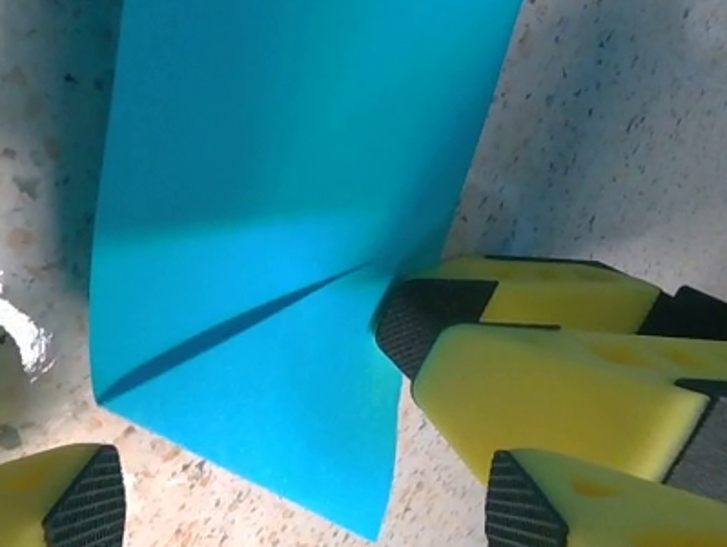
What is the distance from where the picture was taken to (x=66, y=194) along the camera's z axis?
0.083 m

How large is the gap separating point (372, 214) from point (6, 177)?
7.0 centimetres

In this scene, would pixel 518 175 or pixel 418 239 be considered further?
pixel 518 175

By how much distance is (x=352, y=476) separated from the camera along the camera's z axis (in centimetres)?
17.3

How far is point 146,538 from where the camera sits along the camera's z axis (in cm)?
12.8

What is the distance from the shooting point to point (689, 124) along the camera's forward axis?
271 millimetres

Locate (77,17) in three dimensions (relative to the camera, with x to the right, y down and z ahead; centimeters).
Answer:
(-3.1, -2.8, 7.4)

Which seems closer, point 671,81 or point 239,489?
point 239,489

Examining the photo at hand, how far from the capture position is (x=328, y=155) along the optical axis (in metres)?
0.114

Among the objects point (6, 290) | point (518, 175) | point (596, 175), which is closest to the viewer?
point (6, 290)

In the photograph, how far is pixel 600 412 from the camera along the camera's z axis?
0.358ft

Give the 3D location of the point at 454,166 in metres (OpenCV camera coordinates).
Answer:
(0.019, -0.022, 0.147)

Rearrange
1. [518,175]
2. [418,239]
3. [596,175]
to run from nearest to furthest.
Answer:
[418,239], [518,175], [596,175]

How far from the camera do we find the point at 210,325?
111mm

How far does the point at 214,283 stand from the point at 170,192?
1.9 cm

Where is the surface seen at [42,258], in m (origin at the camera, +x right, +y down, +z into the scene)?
(-0.040, -0.002, 0.084)

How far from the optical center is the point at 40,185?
8.0 cm

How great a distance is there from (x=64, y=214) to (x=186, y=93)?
2.1cm

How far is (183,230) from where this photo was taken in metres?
0.097

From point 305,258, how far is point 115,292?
0.037 m

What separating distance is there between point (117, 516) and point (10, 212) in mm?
42

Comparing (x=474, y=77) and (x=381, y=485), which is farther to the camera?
(x=381, y=485)

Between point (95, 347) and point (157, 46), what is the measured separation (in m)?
0.041
